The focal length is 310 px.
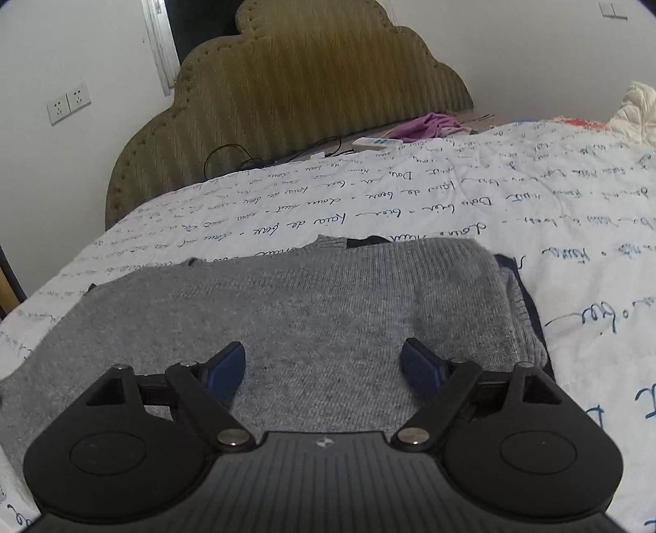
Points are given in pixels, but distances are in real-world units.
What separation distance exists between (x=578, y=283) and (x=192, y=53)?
47.91 inches

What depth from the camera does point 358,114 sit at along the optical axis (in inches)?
49.46

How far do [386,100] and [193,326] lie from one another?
4.882 ft

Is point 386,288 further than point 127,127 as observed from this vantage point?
No

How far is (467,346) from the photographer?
0.397ft

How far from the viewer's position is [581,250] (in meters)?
0.17

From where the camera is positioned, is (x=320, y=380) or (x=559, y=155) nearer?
(x=320, y=380)

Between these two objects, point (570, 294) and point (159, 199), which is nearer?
point (570, 294)

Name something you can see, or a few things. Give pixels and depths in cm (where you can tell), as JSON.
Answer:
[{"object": "olive padded headboard", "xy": [295, 82], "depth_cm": 105.3}, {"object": "grey knit sweater", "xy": [308, 311], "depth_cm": 19.2}, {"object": "white power strip", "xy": [375, 142]}, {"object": "purple garment", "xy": [426, 124], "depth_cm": 82.3}]

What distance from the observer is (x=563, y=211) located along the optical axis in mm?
229

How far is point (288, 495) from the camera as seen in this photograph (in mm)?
42

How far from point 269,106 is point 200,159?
33.4 centimetres

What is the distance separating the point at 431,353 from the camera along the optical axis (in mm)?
110

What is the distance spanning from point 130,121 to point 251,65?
491mm

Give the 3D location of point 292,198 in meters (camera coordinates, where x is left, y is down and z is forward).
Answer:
(0.046, -0.110, 0.440)

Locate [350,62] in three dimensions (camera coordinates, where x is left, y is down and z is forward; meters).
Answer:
(-0.117, -0.954, 1.143)

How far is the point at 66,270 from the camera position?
484 mm

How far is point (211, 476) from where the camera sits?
4.4 cm
